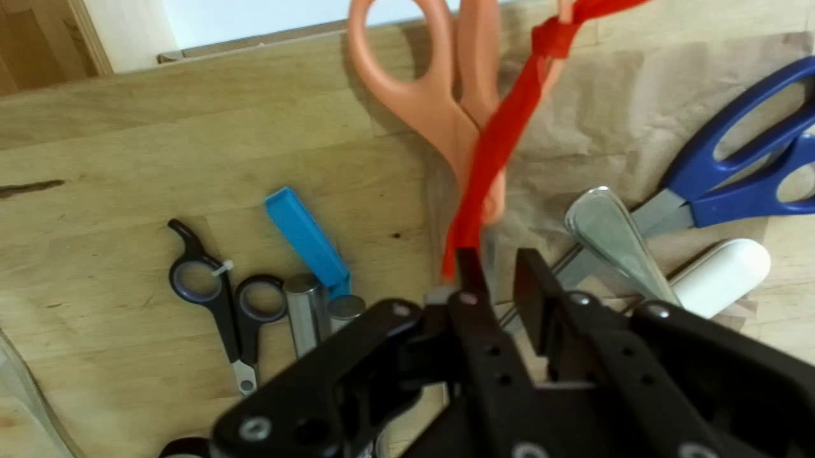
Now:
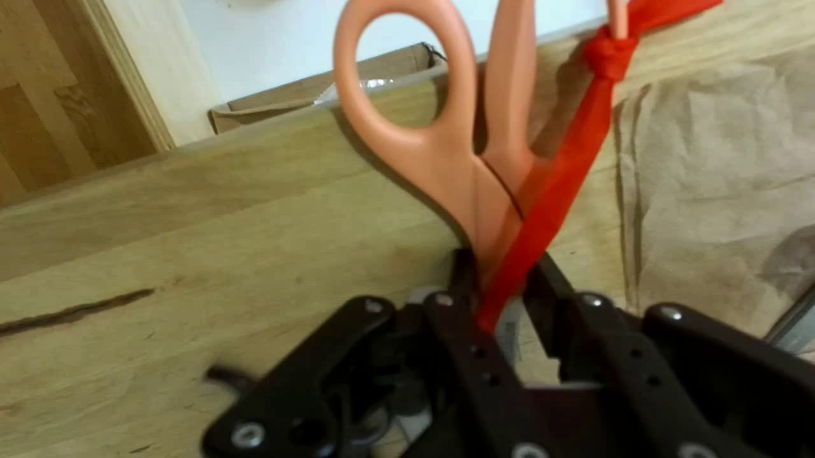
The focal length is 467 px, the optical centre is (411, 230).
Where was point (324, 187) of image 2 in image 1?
[190, 118]
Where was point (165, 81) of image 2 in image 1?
[116, 24]
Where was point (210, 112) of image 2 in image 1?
[159, 56]
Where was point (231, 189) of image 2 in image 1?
[121, 111]
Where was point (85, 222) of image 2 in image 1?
[13, 122]
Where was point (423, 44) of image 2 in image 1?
hidden
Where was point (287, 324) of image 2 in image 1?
[165, 221]
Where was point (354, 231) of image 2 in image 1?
[214, 155]
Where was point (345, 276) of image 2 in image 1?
[208, 189]
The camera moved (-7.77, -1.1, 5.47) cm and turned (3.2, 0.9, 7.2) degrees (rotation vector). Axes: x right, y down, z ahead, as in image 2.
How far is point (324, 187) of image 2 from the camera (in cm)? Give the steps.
In image 1: (190, 118)
Lens distortion: small
Without the rotation = (190, 118) rotated by (-3.2, -0.9, -7.2) degrees = (173, 173)
Parallax in x = 173 - 324 = -151 px
Pixels from centre = 173 - 411 = -238 px
Depth = (focal length · move right - pixels from centre · move ahead) / parallax = (467 · (-7.77) - (-238) · 5.47) / (-151) = (-3628.59 - (-1301.86)) / (-151) = -2326.73 / (-151) = 15.4 cm
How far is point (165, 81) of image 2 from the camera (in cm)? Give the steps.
In image 1: (116, 24)
Lens distortion: small
Without the rotation = (116, 24) rotated by (-3.2, -0.9, -7.2) degrees = (90, 91)
Parallax in x = 90 - 165 = -75 px
Pixels from centre = 90 - 411 = -321 px
Depth = (focal length · move right - pixels from centre · move ahead) / parallax = (467 · (-7.77) - (-321) · 5.47) / (-75) = (-3628.59 - (-1755.87)) / (-75) = -1872.72 / (-75) = 25.0 cm
